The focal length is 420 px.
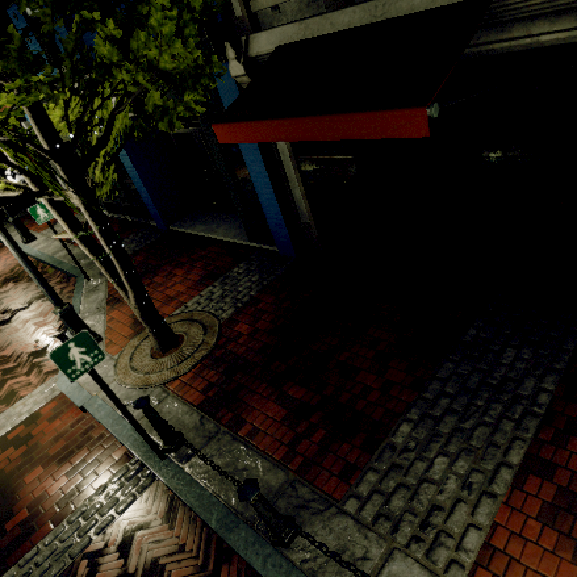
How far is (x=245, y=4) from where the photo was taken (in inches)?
245

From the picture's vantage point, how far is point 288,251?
27.8 feet

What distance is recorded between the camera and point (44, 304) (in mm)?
10642

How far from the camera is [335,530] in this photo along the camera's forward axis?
3806 millimetres

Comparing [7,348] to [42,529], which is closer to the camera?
[42,529]

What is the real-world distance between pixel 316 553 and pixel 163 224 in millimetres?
9797

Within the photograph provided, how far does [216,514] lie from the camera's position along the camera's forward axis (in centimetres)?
435

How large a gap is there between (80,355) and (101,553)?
87.1 inches

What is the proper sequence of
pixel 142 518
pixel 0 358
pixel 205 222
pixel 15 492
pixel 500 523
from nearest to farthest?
pixel 500 523 < pixel 142 518 < pixel 15 492 < pixel 0 358 < pixel 205 222

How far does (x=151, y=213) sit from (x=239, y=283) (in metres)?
4.99

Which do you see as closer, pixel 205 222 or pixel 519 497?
pixel 519 497

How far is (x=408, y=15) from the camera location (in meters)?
4.46

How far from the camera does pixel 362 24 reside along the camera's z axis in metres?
4.90

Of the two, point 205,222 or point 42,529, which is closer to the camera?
point 42,529

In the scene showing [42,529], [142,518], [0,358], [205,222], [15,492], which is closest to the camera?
[142,518]

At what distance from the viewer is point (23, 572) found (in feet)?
15.5

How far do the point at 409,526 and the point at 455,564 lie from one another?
48cm

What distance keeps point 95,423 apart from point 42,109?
13.7 feet

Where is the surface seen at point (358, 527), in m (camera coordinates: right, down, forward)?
(0.65, 2.22, 3.76)

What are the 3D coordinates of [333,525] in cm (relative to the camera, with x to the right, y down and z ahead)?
(43, 224, 385)

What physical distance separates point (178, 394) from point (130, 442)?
0.86 meters

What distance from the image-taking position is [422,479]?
3916 mm

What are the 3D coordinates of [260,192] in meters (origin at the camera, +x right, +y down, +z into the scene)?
(-0.47, -1.75, 7.97)
